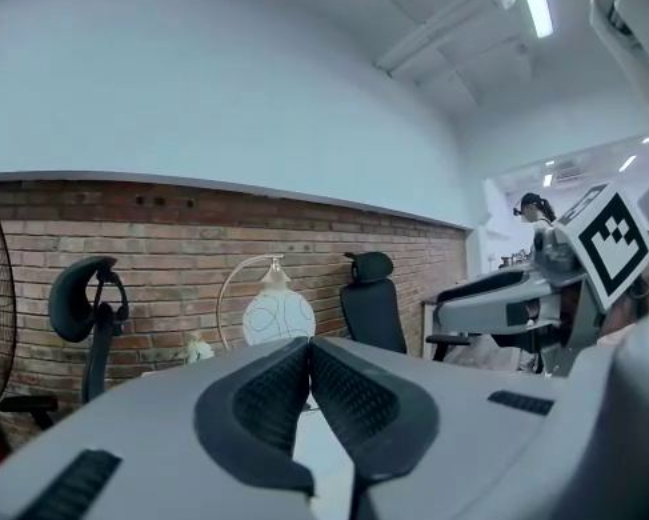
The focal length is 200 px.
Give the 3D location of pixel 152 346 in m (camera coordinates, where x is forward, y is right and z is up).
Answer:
(0.565, -0.620, -0.333)

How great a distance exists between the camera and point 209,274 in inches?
27.91

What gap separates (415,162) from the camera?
1437 millimetres

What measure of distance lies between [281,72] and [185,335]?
127.4 cm

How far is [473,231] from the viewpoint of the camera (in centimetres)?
237.6

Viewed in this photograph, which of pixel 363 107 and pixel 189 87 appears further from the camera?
pixel 363 107

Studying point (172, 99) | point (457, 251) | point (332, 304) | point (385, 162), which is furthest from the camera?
point (457, 251)

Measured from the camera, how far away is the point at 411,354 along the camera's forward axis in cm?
155.2

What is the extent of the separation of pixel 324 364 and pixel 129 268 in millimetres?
813

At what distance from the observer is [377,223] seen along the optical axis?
4.319 ft

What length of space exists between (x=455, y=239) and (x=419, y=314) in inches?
48.03

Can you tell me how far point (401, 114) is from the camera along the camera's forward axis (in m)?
1.40

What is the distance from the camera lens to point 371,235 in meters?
1.27

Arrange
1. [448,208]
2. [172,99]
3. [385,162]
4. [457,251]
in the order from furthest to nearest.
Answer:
[457,251] > [448,208] > [385,162] > [172,99]

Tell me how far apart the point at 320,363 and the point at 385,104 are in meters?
1.77

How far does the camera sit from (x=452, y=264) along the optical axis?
2.12m

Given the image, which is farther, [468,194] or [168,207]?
[468,194]

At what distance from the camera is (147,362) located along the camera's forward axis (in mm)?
546

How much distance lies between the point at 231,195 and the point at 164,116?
0.40 m

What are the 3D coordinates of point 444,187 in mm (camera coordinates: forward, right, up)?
(1787, 1223, 710)

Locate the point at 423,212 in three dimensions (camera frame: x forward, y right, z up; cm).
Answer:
(145.3, 77.2, 35.7)

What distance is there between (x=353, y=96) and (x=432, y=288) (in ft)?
5.63

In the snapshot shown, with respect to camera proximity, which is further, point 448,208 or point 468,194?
point 468,194
